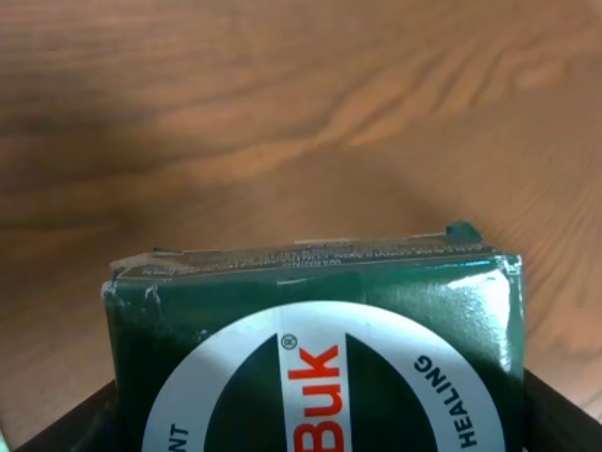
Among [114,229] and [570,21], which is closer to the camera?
[114,229]

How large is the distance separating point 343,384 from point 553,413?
32 mm

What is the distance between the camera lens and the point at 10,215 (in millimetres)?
187

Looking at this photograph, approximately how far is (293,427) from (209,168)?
7.05 inches

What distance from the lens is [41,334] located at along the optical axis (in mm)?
179

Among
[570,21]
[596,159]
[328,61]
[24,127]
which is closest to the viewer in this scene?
[24,127]

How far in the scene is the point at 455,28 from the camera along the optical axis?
375 millimetres

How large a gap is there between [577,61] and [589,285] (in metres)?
0.240

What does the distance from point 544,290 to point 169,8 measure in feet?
0.987

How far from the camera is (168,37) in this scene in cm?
24.5

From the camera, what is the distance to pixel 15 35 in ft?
0.683

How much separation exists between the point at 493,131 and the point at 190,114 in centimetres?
23.4

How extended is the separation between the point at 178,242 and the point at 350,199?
102 mm

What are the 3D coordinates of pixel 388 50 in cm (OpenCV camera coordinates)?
(6.1, -12.2, 32.6)

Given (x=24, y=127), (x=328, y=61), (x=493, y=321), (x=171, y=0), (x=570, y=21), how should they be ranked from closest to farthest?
(x=493, y=321) < (x=24, y=127) < (x=171, y=0) < (x=328, y=61) < (x=570, y=21)

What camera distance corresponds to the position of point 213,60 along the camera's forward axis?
253mm

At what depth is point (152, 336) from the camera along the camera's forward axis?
0.223 ft

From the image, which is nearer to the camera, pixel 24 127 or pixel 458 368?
pixel 458 368

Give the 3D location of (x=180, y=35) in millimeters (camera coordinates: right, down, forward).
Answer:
(-63, -99, 248)

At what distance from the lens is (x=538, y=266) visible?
33.3 centimetres

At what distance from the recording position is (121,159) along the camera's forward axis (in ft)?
0.702

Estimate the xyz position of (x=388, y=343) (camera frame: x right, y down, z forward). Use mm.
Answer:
(13, 17, 67)

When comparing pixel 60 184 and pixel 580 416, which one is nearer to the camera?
pixel 580 416
